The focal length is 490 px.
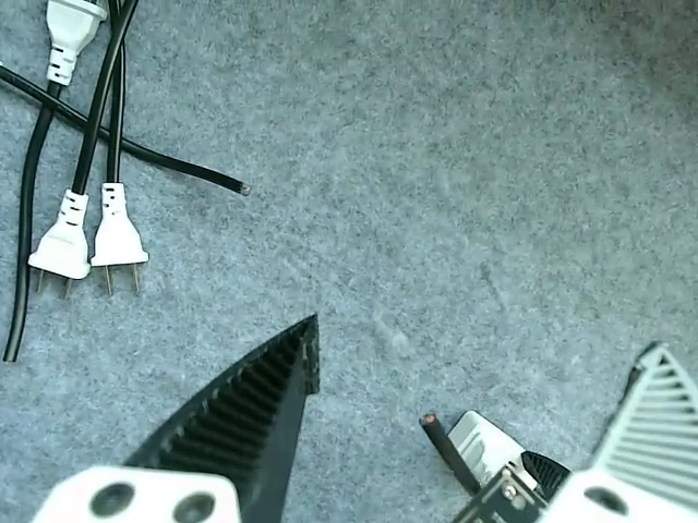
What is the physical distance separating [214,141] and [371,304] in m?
0.116

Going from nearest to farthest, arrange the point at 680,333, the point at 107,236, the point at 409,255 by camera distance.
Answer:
the point at 107,236 → the point at 409,255 → the point at 680,333

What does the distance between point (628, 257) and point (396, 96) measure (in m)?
0.169

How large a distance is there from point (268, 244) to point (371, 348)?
0.079m

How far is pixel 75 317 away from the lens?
0.240 metres

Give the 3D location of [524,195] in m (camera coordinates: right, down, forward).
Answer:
(0.098, -0.038, 0.277)

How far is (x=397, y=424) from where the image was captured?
0.279 metres

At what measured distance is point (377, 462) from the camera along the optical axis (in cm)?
27.9

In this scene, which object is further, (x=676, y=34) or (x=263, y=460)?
(x=676, y=34)

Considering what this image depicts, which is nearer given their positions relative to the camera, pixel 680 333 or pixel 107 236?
pixel 107 236

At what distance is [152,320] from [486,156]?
0.196 m

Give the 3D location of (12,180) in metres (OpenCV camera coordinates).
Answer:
(-0.156, -0.038, 0.229)

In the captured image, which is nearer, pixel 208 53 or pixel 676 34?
pixel 208 53

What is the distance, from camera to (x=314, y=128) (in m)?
0.251

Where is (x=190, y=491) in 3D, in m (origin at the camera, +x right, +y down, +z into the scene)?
(-0.023, 0.033, 0.072)

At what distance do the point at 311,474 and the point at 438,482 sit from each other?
7.5 cm

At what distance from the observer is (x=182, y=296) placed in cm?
24.8

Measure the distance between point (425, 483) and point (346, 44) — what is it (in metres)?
0.245

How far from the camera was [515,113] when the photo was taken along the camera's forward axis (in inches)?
10.60

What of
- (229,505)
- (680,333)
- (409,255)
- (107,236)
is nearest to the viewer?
(229,505)

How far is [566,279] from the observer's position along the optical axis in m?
0.288

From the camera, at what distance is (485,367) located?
284mm

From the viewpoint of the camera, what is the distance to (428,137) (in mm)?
262
